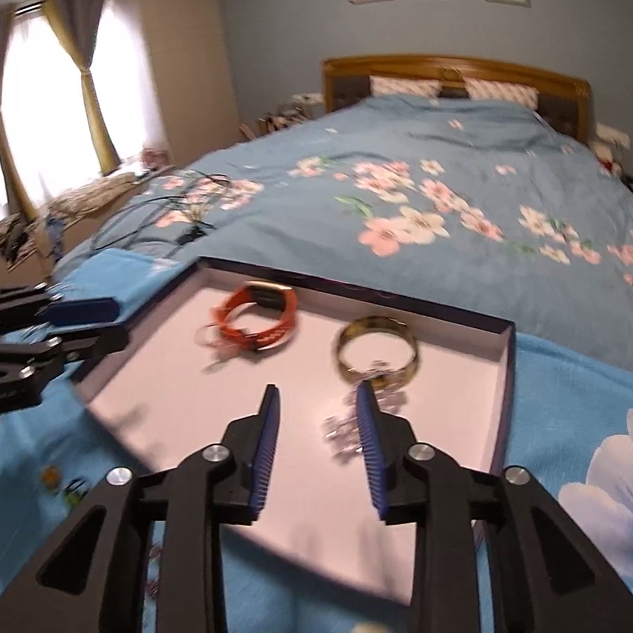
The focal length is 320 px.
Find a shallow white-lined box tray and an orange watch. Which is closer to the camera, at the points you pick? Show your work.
Shallow white-lined box tray: pixel (164, 395), depth ~ 22.6 cm
Orange watch: pixel (269, 295), depth ~ 27.2 cm
Depths: 22.6 < 27.2
Answer: shallow white-lined box tray
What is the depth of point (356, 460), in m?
0.17
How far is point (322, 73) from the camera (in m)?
1.87
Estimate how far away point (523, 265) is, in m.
0.41
